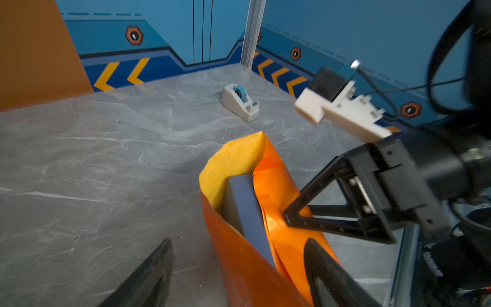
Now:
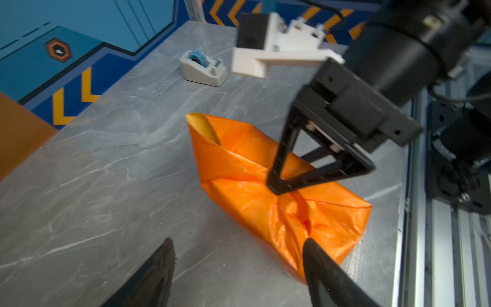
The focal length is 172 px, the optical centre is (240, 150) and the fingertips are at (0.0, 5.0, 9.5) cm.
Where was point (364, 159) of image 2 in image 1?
[389, 230]
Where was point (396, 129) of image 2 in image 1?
[429, 218]
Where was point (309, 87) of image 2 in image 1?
[366, 150]
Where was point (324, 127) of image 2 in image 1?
[367, 187]
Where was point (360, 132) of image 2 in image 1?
[396, 206]
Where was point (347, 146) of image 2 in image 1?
[380, 212]
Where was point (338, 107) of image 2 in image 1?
[387, 177]
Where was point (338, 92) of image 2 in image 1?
[391, 166]
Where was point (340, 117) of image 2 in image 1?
[385, 185]
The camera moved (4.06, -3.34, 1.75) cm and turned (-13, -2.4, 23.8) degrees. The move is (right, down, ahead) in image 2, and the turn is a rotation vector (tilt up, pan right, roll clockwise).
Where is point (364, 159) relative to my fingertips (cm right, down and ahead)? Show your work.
In image 1: (389, 230)
Lens distortion: small, but non-square pixels can throw off triangulation
Estimated depth ≈ 10.7 cm
Right of the camera = (x − centre x) × depth / focal length = (364 − 240) × 10.7 / 172 = 7.7 cm
Down from the camera = (y − centre y) × depth / focal length = (159 − 150) × 10.7 / 172 = 0.6 cm
Offset = (right, down, depth) − fingertips = (7.7, 0.6, 10.7) − (0.0, 5.0, 9.5) = (7.7, -4.4, 1.2) cm
Between the fingers? no
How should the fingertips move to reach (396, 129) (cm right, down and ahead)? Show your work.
In image 1: (429, 218)
Lens distortion: small, but non-square pixels can throw off triangulation
Estimated depth ≈ 9.3 cm
Right of the camera ≈ 8.5 cm
Down from the camera ≈ -1.0 cm
Offset = (right, down, depth) − fingertips = (8.5, -1.0, 9.3) − (0.0, 5.0, 9.5) = (8.5, -6.0, -0.2) cm
Between the fingers? no
